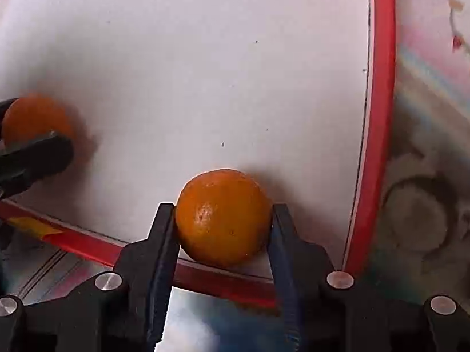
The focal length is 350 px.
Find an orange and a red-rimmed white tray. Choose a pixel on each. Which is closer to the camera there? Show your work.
Orange: at (222, 207), depth ≈ 10.5 cm
Red-rimmed white tray: at (206, 4), depth ≈ 16.5 cm
Depths: 10.5 < 16.5
Closer to the camera: orange
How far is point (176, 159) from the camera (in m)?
0.148
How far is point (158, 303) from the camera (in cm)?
7.8
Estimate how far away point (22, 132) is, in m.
0.148
